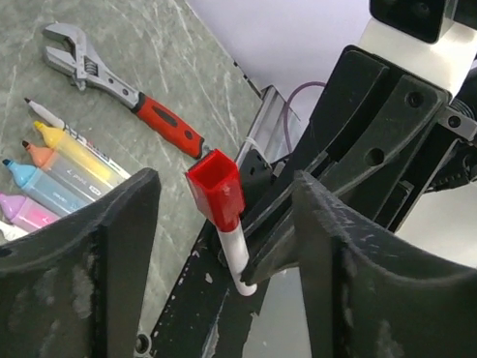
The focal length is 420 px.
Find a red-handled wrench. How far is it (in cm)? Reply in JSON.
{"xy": [76, 60], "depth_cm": 43.3}
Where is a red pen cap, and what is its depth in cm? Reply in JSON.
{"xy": [214, 178], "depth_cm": 12.8}
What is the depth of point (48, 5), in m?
0.456
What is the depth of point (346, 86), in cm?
21.2
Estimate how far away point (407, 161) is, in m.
0.206
